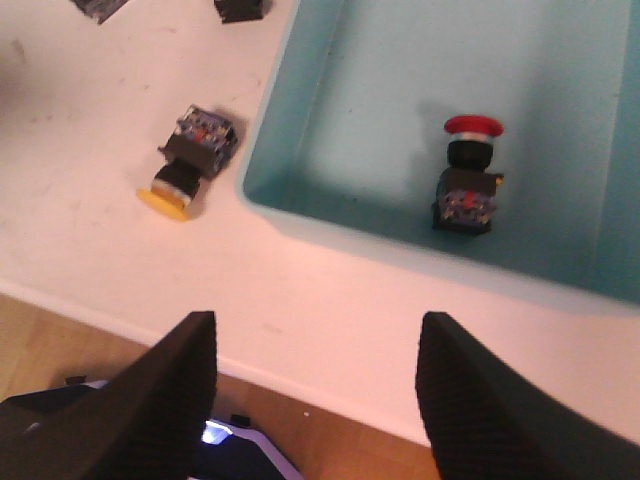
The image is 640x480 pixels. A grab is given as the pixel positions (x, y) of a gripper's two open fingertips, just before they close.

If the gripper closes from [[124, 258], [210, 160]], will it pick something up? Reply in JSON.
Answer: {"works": false, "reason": "finger_hits_object"}

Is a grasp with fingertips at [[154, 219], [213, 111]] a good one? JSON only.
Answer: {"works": true}

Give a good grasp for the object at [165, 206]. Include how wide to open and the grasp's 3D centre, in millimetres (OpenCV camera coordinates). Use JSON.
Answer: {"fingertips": [[159, 221], [221, 114]], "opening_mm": 90, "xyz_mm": [-90, -44, 354]}

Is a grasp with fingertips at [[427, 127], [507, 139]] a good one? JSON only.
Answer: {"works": true}

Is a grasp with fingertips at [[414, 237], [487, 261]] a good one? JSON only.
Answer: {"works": false, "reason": "slips"}

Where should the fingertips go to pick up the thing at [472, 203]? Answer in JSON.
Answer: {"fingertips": [[420, 176], [508, 187]]}

